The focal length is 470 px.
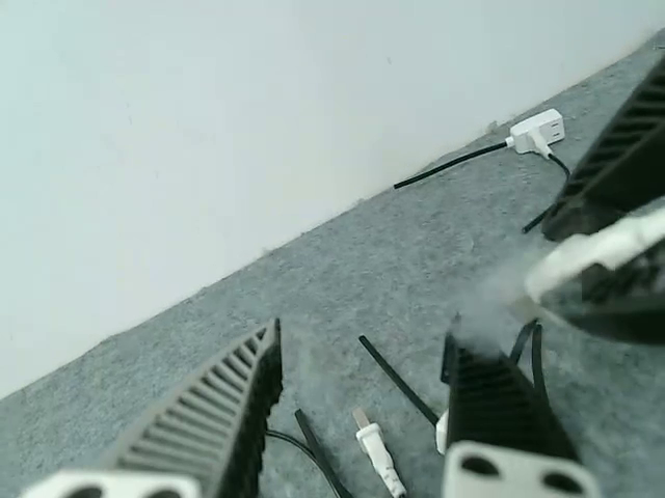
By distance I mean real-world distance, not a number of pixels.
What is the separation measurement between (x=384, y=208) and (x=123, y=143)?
25.4cm

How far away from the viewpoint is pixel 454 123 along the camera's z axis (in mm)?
507

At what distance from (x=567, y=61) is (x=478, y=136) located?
0.132m

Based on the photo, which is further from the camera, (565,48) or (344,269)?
(565,48)

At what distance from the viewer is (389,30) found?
0.433 metres

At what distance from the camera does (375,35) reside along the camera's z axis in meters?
0.431

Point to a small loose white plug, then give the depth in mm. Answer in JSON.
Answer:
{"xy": [374, 459], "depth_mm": 266}

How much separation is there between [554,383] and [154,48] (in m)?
0.373

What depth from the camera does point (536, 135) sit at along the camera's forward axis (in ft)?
1.528

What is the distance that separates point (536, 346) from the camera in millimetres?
306

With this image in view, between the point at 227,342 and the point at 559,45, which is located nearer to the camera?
the point at 227,342

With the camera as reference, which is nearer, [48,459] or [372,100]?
[48,459]

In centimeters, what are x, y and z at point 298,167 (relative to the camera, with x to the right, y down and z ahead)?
(-3.1, -8.1, 46.2)

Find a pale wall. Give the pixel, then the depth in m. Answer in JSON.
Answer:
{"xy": [259, 113], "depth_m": 0.424}

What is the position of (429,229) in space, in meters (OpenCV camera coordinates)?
(0.092, -0.018, 0.434)

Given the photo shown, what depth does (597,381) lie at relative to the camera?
27.5cm

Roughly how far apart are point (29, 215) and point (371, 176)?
31.7 cm

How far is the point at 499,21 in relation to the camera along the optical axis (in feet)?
1.548

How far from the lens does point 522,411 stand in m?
0.089
